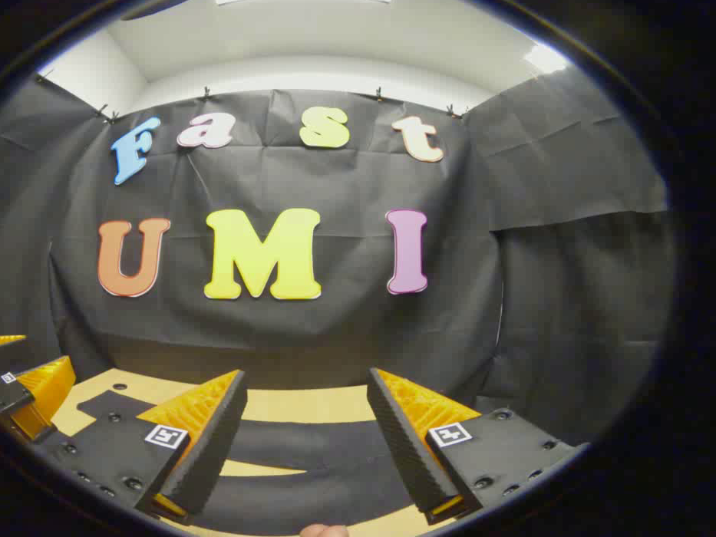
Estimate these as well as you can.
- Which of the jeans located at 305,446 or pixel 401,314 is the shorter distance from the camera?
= jeans located at 305,446
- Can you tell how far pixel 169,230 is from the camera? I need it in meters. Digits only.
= 0.668
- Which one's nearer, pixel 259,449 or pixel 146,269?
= pixel 259,449
